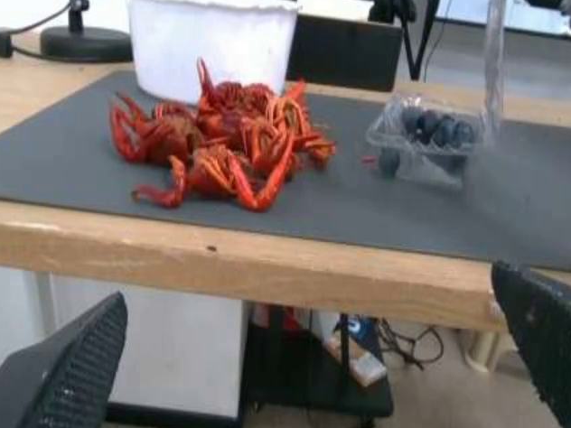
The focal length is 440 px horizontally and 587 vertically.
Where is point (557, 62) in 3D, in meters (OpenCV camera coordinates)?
(1.690, -0.701, 2.820)

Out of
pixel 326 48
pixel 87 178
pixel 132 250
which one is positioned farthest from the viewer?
pixel 326 48

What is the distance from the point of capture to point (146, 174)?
333 mm

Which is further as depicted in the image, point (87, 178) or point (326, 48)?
point (326, 48)

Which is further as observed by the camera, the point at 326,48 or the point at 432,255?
the point at 326,48

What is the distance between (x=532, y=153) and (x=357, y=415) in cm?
83.8

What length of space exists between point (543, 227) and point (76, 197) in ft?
1.109

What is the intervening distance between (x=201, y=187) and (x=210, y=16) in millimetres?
223

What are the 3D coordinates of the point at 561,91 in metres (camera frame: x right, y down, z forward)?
(1.742, -0.576, 2.860)

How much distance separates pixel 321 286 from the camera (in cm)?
25.9

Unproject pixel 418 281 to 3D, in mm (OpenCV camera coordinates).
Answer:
(77, 30, 256)

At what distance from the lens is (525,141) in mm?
554

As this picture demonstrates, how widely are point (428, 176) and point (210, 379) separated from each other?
2.841ft

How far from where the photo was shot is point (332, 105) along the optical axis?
0.603 m

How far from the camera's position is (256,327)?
1.390 meters

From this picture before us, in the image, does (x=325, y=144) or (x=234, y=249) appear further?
(x=325, y=144)

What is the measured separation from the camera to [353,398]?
1.217 m

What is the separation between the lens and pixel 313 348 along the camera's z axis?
4.434 feet

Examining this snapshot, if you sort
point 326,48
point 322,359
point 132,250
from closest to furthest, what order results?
1. point 132,250
2. point 326,48
3. point 322,359

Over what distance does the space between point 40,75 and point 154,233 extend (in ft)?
1.388

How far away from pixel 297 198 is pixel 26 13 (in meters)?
0.802

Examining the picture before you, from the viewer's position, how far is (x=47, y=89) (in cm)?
52.1

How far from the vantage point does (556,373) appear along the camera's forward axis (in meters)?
0.096
